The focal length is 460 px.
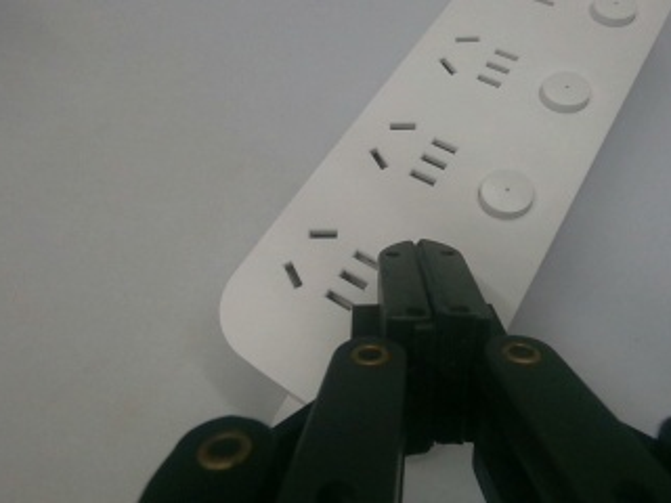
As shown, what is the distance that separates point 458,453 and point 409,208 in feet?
0.219

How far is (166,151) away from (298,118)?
0.173ft

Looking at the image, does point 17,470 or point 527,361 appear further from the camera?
point 17,470

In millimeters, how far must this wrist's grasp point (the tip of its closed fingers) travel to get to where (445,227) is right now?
19

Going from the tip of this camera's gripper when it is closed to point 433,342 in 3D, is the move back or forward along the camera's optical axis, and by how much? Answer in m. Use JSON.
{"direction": "back", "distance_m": 0.040}

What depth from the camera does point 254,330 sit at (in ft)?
0.369

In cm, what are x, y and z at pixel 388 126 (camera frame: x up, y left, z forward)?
(3.7, -1.6, 13.5)

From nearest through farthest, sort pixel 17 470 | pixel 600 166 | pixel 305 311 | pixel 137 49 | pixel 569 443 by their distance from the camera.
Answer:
1. pixel 569 443
2. pixel 305 311
3. pixel 17 470
4. pixel 600 166
5. pixel 137 49

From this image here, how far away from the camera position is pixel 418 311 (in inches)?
2.92

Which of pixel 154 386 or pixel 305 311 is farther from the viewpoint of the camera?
pixel 154 386

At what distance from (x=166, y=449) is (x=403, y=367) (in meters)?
0.097

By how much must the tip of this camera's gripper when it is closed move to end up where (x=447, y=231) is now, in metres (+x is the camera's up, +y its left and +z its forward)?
(0.012, -0.013, 0.006)

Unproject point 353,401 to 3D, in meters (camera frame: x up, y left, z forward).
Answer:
(-0.020, -0.002, 0.060)

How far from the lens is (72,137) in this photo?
0.623 ft

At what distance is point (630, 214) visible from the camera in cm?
14.7

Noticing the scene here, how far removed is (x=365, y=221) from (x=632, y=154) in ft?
0.356

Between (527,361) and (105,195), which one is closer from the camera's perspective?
(527,361)

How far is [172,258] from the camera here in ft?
0.527

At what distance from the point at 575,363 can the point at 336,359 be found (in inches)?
3.70

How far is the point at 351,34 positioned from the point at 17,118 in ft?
0.474

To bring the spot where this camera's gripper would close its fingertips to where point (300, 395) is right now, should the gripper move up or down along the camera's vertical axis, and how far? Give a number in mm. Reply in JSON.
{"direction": "down", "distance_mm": 26}

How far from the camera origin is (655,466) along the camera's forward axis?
4.6cm

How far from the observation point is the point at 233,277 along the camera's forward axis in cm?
12.0

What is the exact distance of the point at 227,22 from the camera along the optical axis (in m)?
0.211

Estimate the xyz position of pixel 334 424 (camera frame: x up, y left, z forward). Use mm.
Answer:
(-21, 0, 56)

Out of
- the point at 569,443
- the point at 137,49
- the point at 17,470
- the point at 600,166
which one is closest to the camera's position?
the point at 569,443

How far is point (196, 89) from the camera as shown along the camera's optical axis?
0.639ft
